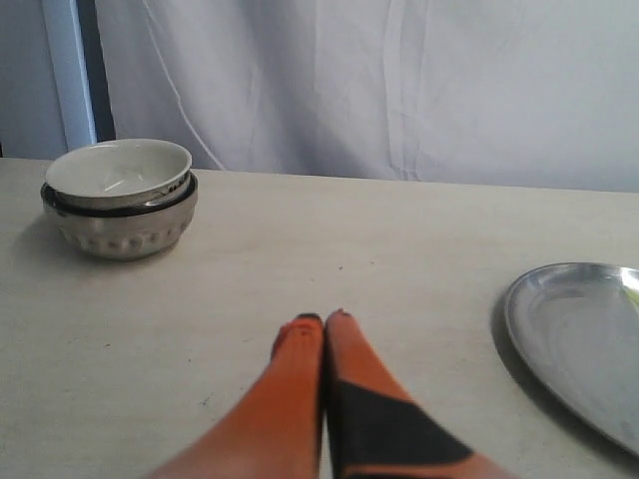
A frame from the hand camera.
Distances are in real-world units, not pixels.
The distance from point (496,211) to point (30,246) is 54 cm.
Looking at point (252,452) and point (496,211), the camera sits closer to point (252,452).
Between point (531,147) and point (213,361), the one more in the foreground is point (213,361).
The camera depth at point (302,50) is 67 cm.
